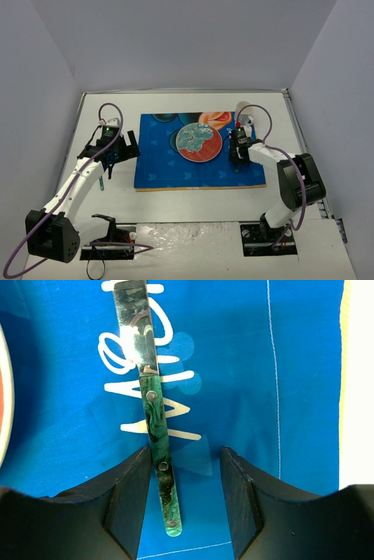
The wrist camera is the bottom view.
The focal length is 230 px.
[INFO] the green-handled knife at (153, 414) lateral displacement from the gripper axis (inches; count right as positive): -0.7
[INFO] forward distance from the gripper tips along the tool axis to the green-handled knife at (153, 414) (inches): 0.4
